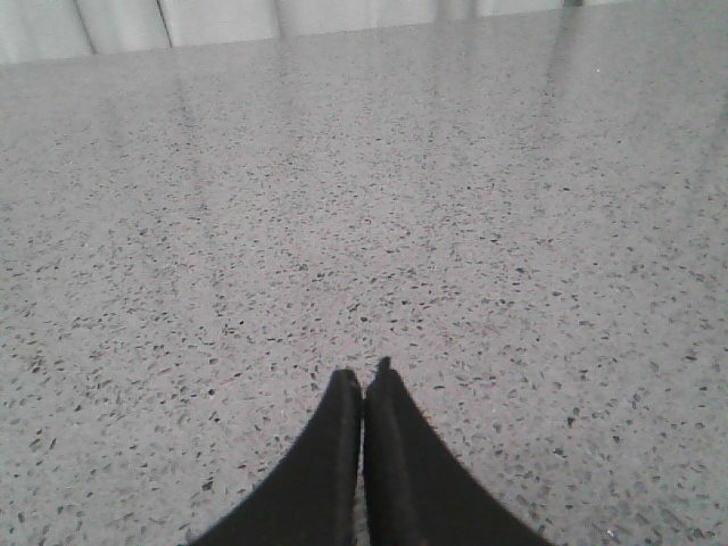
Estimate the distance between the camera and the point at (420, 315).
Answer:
201 millimeters.
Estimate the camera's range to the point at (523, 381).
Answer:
173 millimeters.
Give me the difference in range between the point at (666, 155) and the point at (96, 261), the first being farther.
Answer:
48 millimeters.
